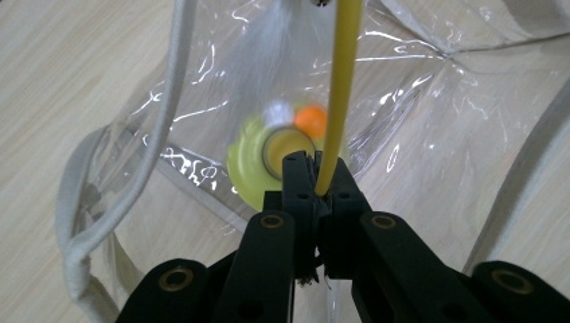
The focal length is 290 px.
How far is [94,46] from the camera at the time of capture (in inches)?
10.47

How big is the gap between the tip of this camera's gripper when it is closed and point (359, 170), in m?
0.16

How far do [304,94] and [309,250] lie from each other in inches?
7.80

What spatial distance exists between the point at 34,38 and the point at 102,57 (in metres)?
0.07

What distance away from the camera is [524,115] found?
0.28m

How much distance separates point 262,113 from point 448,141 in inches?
6.87

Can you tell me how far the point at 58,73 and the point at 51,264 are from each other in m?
0.17

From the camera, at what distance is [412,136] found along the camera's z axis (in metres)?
0.27

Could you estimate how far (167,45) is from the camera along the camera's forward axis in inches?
10.48

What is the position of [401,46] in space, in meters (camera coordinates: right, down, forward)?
(0.108, -0.107, 0.269)

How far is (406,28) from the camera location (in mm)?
269

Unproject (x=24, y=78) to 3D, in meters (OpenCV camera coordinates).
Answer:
(-0.237, -0.076, 0.264)

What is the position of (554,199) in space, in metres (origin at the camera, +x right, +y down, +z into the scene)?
(0.251, 0.035, 0.270)

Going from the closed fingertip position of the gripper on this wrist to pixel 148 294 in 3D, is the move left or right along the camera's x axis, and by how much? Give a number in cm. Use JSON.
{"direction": "left", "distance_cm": 3.5}

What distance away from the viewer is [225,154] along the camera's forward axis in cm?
26.4

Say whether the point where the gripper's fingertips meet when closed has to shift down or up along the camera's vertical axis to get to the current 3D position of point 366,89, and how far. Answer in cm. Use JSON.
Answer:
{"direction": "up", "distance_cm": 7.4}

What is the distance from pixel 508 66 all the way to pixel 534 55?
28 mm

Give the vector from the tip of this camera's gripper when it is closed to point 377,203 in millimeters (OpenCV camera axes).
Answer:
(74, 31, 153)

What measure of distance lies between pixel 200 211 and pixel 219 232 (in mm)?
25

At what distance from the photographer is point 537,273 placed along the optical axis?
26.6 centimetres

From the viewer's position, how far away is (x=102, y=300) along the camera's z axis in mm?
99

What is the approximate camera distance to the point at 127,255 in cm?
26.1
